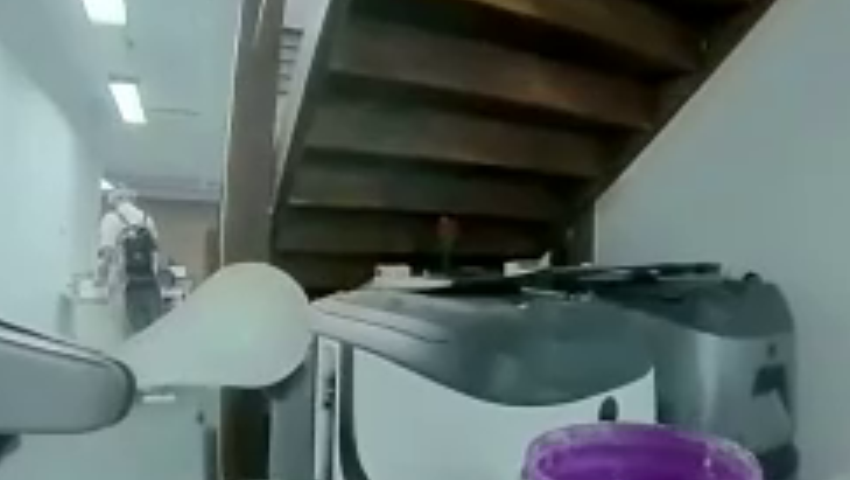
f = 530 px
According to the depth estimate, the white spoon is 19 cm from the camera.
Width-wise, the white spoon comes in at 6 cm.
